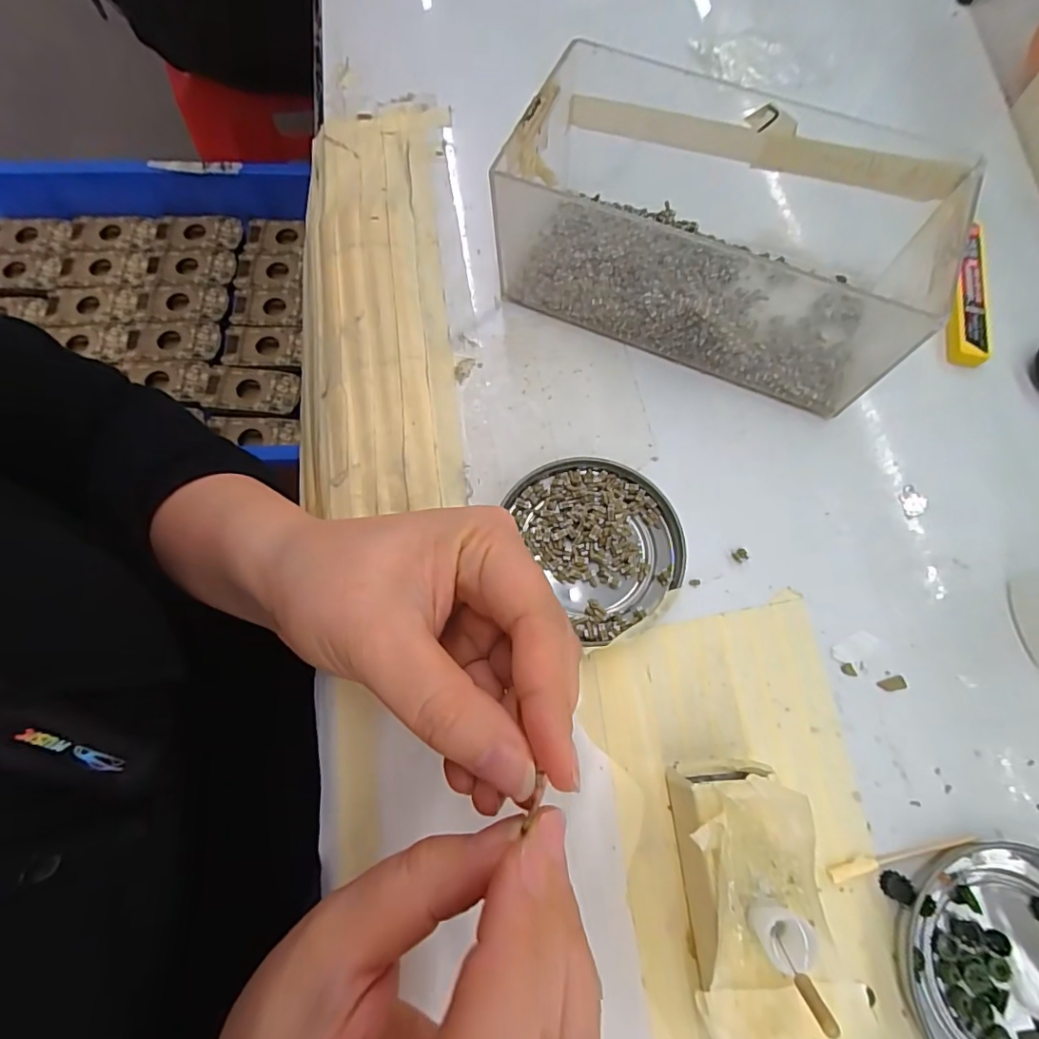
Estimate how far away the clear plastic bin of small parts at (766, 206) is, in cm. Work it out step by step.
Endpoints: (504, 144), (951, 306)
True span ~ 22.1 cm
Span in pixels = sqrt((951 - 504)**2 + (306 - 144)**2) = 475 px
Focal length ~ 540 px
Depth = focal length * true span / span in pixels = 540 * 22.1 / 475 = 25.1 cm
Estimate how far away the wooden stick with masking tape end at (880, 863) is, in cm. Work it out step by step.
Endpoints: (833, 883), (974, 837)
True span ~ 5.3 cm
Span in pixels = sqrt((974 - 833)**2 + (883 - 837)**2) = 148 px
Depth = focal length * true span / span in pixels = 540 * 5.3 / 148 = 19.3 cm
